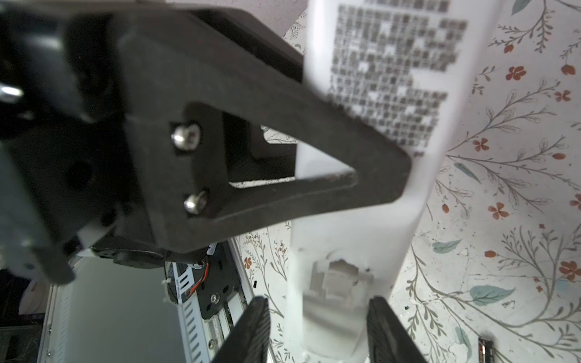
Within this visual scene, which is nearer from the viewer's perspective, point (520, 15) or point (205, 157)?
point (205, 157)

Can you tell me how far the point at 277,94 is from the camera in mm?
64

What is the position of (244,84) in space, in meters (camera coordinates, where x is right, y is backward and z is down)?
(-0.011, -0.062, -0.022)

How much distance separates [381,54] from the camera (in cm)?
6.3

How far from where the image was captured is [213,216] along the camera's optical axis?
0.283 feet

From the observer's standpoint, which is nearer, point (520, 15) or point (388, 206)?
point (388, 206)

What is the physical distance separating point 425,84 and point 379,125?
0.016 m

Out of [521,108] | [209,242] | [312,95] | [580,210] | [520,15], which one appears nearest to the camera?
[312,95]

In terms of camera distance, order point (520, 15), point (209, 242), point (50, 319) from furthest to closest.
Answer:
point (50, 319) → point (520, 15) → point (209, 242)

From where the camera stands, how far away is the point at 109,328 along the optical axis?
1.731 ft

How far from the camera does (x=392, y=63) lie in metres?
0.063

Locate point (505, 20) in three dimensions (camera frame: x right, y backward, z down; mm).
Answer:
(239, -251, -167)

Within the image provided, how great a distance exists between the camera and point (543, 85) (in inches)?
8.42

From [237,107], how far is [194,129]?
15 millimetres

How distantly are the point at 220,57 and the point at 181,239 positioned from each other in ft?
0.181

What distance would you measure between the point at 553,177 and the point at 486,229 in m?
0.066

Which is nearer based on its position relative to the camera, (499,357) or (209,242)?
(209,242)

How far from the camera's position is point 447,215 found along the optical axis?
0.235m

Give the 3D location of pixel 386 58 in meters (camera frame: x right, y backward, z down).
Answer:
(0.025, -0.063, -0.030)

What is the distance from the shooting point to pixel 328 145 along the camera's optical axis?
0.070 metres

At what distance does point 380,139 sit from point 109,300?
0.661 metres

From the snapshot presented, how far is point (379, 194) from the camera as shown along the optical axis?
0.250ft

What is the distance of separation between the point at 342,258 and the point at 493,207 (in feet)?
0.643
